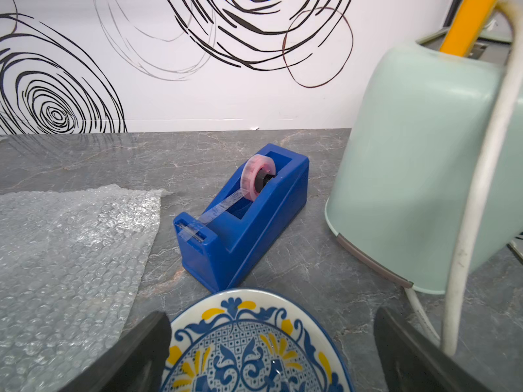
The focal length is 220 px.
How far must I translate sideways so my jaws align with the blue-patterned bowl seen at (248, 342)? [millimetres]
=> 17 mm left
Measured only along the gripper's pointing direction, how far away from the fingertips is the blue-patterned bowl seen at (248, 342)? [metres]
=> roughly 0.028 m
